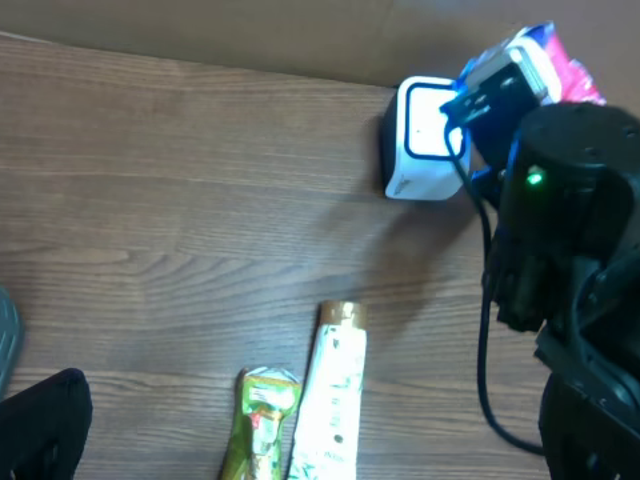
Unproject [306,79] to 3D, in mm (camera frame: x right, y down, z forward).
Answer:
(-19, -212, 571)

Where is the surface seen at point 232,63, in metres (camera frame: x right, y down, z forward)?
(-0.112, -0.227, 0.553)

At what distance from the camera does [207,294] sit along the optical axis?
1.510 feet

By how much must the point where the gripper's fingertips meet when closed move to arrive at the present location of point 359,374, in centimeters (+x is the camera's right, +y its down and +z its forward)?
(4.2, 9.9, 33.4)

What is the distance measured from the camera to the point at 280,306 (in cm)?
47.0

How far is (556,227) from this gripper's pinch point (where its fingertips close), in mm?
180

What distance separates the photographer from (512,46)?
11.87 inches

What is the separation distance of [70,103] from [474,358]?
1.816ft

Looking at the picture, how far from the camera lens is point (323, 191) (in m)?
0.524

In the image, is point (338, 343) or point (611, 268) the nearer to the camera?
point (611, 268)

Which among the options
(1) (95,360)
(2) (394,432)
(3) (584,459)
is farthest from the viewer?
(2) (394,432)

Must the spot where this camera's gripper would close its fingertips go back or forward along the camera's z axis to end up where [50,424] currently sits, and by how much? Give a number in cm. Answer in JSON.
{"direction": "back", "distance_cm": 1.9}

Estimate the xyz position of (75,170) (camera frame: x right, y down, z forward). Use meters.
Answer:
(-0.274, -0.078, 0.476)

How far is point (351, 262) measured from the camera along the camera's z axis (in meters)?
0.501

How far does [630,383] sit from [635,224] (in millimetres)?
78

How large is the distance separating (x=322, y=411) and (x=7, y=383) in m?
0.293

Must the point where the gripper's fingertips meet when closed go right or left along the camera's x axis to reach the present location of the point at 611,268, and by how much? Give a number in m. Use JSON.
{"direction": "right", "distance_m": 0.148}

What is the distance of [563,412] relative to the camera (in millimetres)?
80

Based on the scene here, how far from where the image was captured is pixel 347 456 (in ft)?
1.324

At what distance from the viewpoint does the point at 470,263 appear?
1.736 feet

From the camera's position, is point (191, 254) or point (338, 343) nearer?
point (338, 343)

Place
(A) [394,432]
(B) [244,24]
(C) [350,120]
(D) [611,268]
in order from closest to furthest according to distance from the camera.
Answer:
1. (D) [611,268]
2. (A) [394,432]
3. (B) [244,24]
4. (C) [350,120]

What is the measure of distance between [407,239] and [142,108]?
1.166 feet

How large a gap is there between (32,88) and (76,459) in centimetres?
54.9

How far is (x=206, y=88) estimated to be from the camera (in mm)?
539

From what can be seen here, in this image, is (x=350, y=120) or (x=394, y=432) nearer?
(x=394, y=432)

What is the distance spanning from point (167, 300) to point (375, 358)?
0.230m
